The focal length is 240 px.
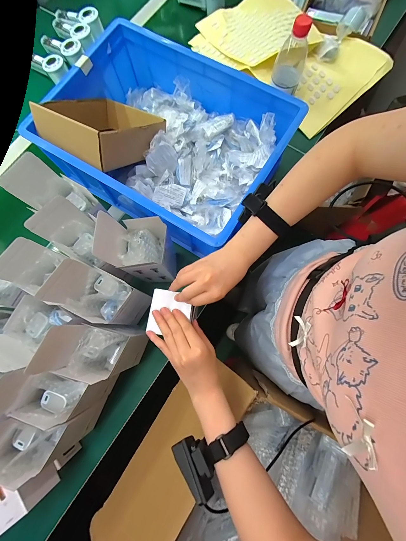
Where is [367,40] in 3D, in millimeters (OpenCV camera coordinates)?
(414, -579, 598)

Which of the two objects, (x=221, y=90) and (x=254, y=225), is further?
(x=221, y=90)

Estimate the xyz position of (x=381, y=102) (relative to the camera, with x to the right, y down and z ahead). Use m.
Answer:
(0.759, -0.715, 1.012)

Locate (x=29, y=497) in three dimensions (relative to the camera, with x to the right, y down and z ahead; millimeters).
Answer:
(-264, 344, 361)

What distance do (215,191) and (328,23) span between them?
556 mm

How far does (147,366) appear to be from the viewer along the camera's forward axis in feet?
1.93

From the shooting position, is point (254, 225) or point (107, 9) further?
point (107, 9)

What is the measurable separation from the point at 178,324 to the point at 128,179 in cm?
34.7

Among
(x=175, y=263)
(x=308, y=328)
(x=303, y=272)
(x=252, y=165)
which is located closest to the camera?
(x=308, y=328)

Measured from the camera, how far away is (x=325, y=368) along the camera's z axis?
0.769 feet

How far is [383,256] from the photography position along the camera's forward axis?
0.21m

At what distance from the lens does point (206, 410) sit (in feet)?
1.10

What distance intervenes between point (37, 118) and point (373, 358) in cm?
65.2

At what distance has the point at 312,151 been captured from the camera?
0.31m

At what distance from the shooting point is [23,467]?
33.3 cm

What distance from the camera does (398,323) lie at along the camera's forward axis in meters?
0.18

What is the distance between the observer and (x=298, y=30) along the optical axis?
427 mm

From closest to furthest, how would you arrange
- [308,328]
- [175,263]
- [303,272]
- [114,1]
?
[308,328] → [303,272] → [175,263] → [114,1]

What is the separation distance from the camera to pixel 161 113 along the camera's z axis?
0.56m

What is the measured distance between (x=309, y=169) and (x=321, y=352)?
229mm

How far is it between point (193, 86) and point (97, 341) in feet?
1.90

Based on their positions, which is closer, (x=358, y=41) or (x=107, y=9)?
(x=358, y=41)

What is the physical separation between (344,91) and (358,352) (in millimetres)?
679
